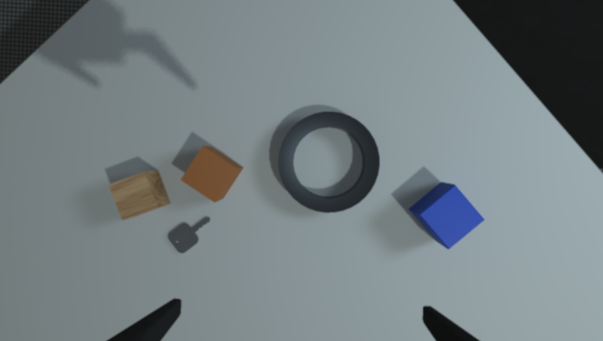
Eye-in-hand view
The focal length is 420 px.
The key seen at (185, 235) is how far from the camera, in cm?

About 46.5 cm.

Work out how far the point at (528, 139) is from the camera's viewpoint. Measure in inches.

About 18.0 in.

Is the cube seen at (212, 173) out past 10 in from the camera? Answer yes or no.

Yes.

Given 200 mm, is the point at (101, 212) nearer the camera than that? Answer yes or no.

No.

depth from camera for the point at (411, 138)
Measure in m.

About 0.460 m.

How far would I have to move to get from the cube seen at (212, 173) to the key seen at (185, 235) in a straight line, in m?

About 0.090 m.

